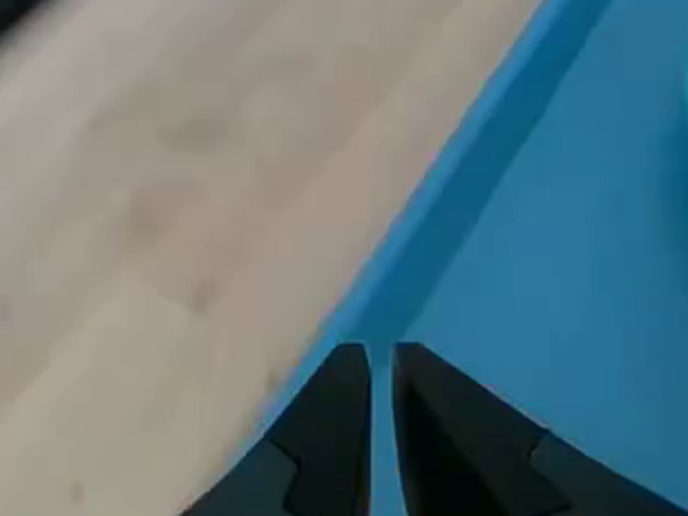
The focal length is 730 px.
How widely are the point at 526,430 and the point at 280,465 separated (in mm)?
27

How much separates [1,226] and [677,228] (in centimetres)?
31.3

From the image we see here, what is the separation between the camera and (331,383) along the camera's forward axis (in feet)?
0.296

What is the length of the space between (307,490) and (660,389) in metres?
0.220

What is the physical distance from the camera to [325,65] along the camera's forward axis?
14.61 inches

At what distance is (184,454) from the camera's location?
278 mm

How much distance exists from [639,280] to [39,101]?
33.0cm

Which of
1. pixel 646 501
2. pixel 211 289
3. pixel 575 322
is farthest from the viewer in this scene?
pixel 211 289

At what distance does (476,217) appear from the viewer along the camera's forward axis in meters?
0.301

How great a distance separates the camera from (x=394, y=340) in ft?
0.910

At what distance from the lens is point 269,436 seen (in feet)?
0.250

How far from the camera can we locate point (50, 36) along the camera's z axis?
1.431 ft

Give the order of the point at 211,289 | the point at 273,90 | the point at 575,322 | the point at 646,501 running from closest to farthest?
the point at 646,501, the point at 575,322, the point at 211,289, the point at 273,90

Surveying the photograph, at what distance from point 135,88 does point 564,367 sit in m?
0.270

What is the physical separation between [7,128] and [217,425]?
0.231 meters

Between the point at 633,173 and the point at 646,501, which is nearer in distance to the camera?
the point at 646,501

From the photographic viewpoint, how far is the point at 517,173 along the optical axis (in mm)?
310

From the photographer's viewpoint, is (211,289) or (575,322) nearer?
(575,322)

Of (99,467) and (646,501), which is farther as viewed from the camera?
(99,467)

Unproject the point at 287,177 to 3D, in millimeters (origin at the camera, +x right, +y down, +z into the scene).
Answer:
(-27, -38, 338)

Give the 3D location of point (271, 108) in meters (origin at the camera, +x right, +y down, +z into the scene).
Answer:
(-0.037, -0.076, 0.364)

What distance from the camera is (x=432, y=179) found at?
29.0cm

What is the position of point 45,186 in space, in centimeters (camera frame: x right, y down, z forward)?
(-15.6, -3.7, 36.9)
